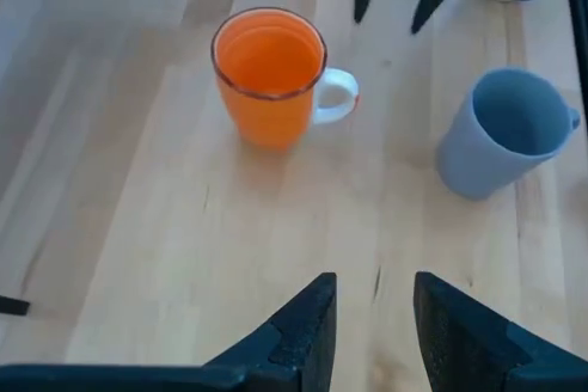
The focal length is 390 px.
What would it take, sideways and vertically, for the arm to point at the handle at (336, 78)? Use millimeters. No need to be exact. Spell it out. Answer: thirteen millimetres to the left, fifty-six millimetres up
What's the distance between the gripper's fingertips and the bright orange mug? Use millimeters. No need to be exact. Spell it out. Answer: two hundred ninety-one millimetres
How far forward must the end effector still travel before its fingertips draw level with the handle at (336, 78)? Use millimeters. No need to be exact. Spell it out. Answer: three hundred forty-nine millimetres
